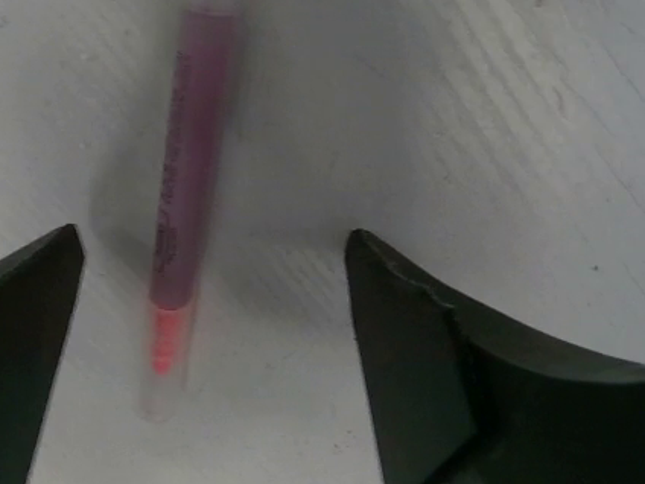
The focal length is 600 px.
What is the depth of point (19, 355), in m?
0.109
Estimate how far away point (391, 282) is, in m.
0.110
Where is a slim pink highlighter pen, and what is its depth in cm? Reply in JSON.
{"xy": [212, 15], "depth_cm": 13.3}
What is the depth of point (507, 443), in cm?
6.4
